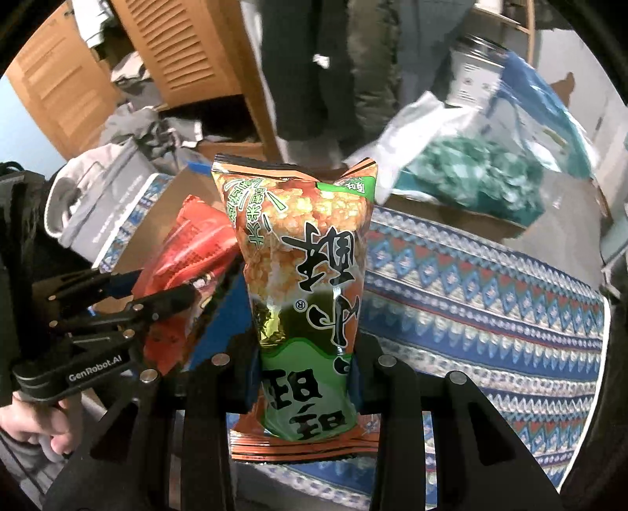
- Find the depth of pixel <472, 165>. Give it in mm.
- Roughly 322 mm.
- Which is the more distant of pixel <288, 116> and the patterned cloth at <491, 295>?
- Pixel <288, 116>.
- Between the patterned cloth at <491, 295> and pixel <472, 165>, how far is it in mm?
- Roughly 218 mm.
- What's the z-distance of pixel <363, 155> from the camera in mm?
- Roughly 482 mm.
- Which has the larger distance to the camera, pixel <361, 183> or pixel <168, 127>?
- Pixel <168, 127>.
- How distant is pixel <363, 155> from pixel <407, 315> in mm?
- Roughly 350 mm.
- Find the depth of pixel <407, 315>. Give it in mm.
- Roughly 289 mm.
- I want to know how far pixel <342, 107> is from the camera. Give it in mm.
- Roughly 452 mm.
